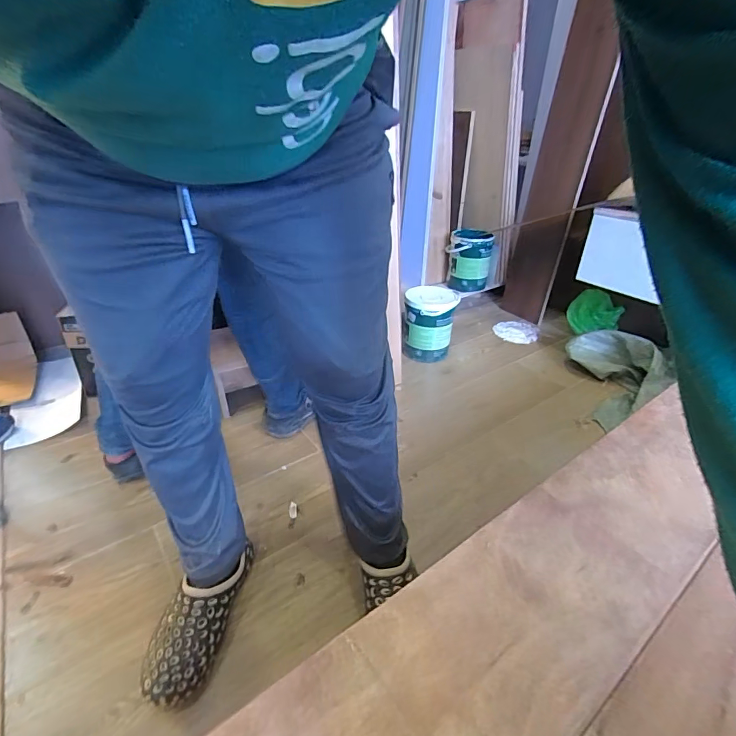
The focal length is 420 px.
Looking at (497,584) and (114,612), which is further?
(114,612)

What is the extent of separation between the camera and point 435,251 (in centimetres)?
181.9

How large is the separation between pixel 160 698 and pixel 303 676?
1.001ft

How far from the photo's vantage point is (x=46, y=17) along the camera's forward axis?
17.6cm

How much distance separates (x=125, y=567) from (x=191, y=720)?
0.999 ft

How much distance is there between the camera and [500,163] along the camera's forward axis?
1701 mm

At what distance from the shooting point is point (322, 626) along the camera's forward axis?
71.1cm

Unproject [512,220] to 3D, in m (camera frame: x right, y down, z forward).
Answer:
(0.615, -0.629, 1.810)

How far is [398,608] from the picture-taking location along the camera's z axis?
0.498m

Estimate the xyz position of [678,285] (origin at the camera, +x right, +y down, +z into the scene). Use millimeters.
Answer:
(121, -32, 166)

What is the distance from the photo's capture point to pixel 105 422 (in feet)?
2.992

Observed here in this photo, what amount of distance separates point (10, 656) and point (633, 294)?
5.025 feet

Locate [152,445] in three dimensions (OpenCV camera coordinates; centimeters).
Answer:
(-30.2, 10.8, 59.5)

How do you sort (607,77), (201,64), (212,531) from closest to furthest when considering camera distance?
1. (201,64)
2. (212,531)
3. (607,77)

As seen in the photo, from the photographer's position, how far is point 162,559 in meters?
0.809

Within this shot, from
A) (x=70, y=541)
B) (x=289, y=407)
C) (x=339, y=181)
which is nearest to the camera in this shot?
(x=339, y=181)

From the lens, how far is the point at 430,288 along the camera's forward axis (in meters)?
1.472

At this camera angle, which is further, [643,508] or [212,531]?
[212,531]

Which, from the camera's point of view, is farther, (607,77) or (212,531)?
(607,77)

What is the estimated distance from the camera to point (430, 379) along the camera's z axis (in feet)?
4.696

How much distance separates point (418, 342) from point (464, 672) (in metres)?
1.098

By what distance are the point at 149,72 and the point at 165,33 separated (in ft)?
0.106

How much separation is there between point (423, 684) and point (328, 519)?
0.493 metres
